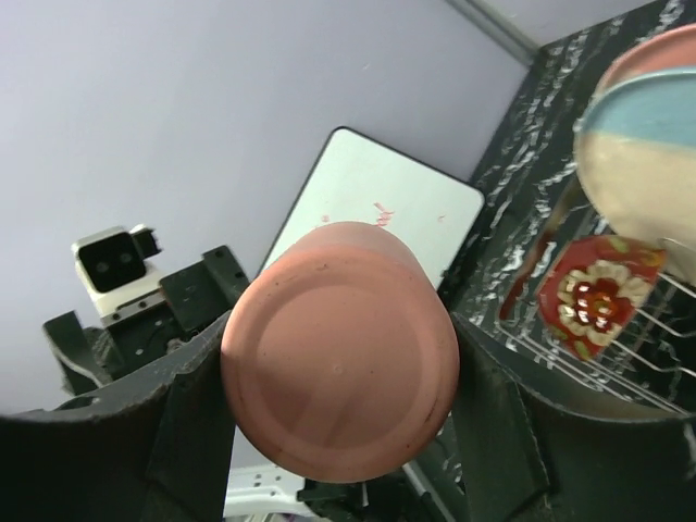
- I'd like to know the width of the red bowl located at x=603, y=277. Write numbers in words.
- Ninety-nine millimetres.
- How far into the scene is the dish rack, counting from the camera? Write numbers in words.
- Three hundred eighty-five millimetres.
